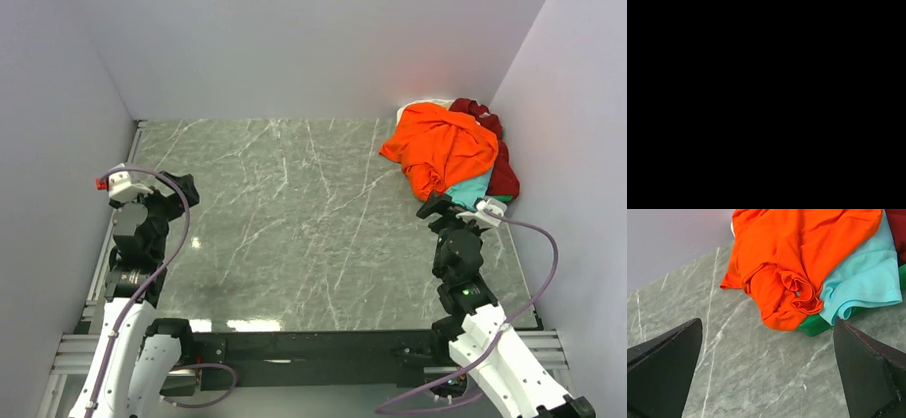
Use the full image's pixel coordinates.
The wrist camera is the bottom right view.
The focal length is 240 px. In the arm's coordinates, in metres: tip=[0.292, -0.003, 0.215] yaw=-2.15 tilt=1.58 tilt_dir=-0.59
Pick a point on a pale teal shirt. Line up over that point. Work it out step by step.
Pale teal shirt: at (862, 278)
Spot straight below the gripper: (831, 413)
Gap right in the image ~ 0.076 m
Gap up in the image ~ 0.134 m
Image right, in the arm's axes = (cos(yaw), sin(yaw)) = (cos(-2.15), sin(-2.15)) = (-0.547, -0.837)
Image up, in the arm's axes = (-sin(yaw), cos(yaw)) = (0.837, -0.547)
Move = gap right * image right + gap up * image up = 0.076 * (-0.547, -0.837) + 0.134 * (0.837, -0.547) = (0.071, -0.137) m
Target = tip + move = (0.292, -0.003) + (0.071, -0.137) = (0.363, -0.140) m
Length of the move = sqrt(0.071**2 + (-0.137)**2) = 0.154 m
Lined up already (within 0.02 m)? 0.154 >= 0.02, so no
